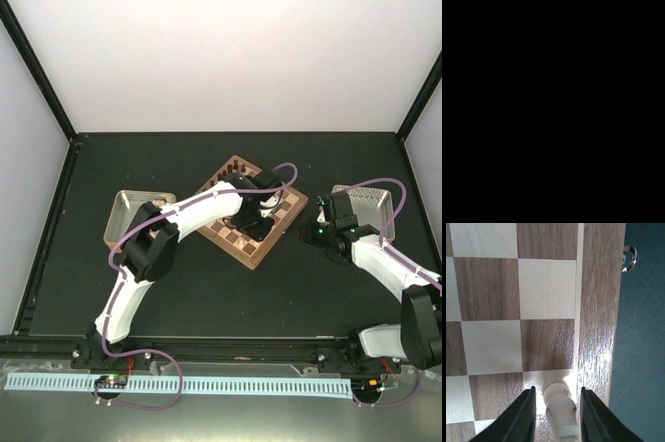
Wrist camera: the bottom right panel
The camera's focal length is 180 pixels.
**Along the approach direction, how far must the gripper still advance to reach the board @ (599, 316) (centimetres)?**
Approx. 2.7 cm.

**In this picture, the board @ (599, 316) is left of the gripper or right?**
Right.

